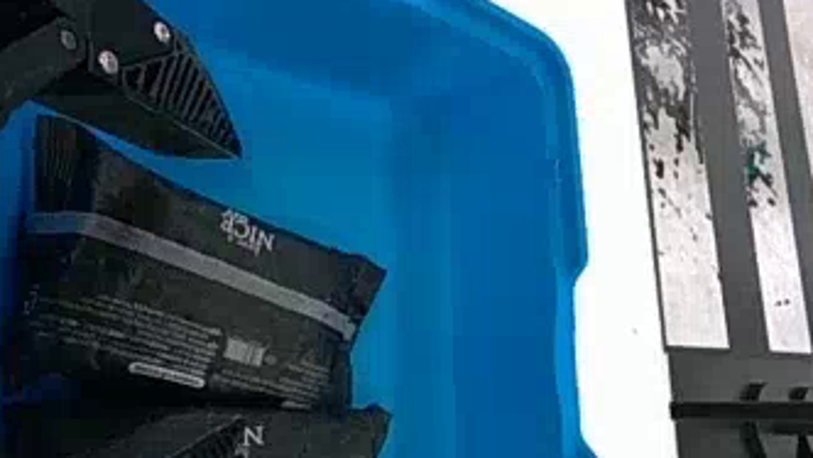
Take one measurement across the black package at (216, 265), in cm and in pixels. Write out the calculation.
True span ~ 12.9 cm
Opposite edges: (25, 248), (379, 280)
Span in the image = sqrt((379 - 25)**2 + (280 - 248)**2) = 355 px
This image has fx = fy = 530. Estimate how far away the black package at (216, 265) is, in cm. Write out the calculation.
Distance = focal length * true span / span in the image = 530 * 12.9 / 355 = 19.3 cm
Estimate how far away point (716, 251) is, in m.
2.02
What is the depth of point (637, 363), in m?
0.38
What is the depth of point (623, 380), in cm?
37.0
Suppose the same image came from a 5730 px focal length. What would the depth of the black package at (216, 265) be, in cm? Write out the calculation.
Distance = focal length * true span / span in the image = 5730 * 12.9 / 355 = 208.2 cm
